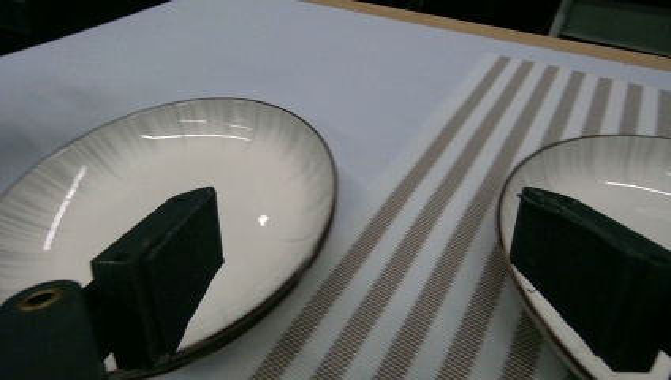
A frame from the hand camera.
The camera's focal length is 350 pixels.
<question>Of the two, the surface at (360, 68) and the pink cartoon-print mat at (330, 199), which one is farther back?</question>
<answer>I don't see a pink cartoon-print mat.</answer>
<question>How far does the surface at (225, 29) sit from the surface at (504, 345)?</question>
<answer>About 0.442 meters.</answer>
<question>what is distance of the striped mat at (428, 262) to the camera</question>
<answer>It's 0.186 meters away.</answer>
